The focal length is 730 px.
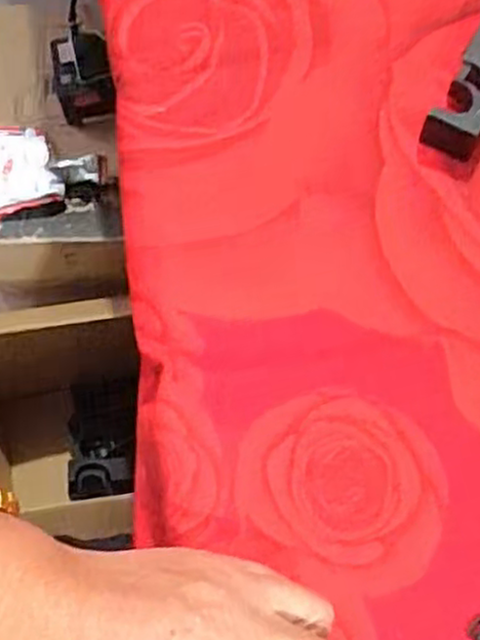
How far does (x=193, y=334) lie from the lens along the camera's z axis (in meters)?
0.376

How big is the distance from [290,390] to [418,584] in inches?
4.18

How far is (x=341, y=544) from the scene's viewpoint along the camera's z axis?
32.3cm

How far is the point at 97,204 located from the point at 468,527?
56.2cm

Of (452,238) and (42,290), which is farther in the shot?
(42,290)

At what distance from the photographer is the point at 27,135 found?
812mm

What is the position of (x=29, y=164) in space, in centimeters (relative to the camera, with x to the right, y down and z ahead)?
(-22.4, -16.4, 79.7)

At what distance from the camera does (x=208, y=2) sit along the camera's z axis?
0.469m

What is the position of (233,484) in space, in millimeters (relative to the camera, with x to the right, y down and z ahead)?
(-3, 76, 336)

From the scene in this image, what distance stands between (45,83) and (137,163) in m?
0.497

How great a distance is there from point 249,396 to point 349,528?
78mm

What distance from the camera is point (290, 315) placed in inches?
14.92

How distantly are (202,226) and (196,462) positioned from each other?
0.430ft

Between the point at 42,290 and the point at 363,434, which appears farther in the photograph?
the point at 42,290

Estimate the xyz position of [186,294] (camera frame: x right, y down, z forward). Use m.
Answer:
(-0.028, -0.013, 0.387)

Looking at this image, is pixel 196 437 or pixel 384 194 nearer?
pixel 196 437

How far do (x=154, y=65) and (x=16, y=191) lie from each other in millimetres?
376

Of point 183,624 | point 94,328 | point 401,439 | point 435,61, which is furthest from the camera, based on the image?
point 94,328

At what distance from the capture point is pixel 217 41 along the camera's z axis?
455 millimetres

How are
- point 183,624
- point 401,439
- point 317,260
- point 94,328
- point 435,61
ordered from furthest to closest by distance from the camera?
point 94,328
point 435,61
point 317,260
point 401,439
point 183,624

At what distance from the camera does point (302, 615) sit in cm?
27.6

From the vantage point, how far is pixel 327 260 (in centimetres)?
39.4

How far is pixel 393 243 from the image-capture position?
1.296ft
